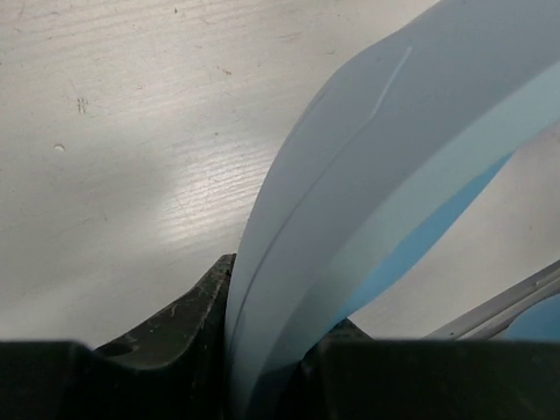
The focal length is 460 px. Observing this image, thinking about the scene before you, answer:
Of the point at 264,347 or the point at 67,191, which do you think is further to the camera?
the point at 67,191

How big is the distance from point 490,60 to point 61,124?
175 mm

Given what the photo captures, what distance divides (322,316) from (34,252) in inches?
6.62

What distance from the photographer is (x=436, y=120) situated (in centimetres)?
6.1

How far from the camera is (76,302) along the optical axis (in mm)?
206

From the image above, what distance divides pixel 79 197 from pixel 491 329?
30.6cm

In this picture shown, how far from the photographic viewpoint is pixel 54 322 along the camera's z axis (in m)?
0.204

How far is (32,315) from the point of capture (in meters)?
0.199

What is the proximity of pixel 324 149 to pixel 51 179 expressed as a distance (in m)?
0.156

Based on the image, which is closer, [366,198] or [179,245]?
[366,198]

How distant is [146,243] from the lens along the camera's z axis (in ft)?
0.703

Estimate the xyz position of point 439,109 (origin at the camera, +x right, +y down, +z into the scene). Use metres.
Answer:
(0.021, -0.014, 0.061)

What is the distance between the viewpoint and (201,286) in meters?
0.112

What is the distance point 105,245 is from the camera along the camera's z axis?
0.677 feet

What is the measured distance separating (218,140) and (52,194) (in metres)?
0.077

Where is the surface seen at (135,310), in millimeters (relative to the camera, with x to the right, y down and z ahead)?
(-70, 49, 219)

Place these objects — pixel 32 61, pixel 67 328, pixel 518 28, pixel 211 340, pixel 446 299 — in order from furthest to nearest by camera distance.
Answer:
pixel 446 299
pixel 67 328
pixel 32 61
pixel 211 340
pixel 518 28

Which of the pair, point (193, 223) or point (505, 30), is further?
point (193, 223)

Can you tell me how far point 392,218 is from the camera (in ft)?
0.202

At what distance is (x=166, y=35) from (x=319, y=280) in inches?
6.61

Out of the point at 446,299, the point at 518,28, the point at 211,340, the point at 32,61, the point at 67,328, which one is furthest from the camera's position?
the point at 446,299

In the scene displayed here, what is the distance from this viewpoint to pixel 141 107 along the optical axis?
20.0 centimetres

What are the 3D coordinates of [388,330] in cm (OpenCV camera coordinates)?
(7.1, 7.9, 29.7)
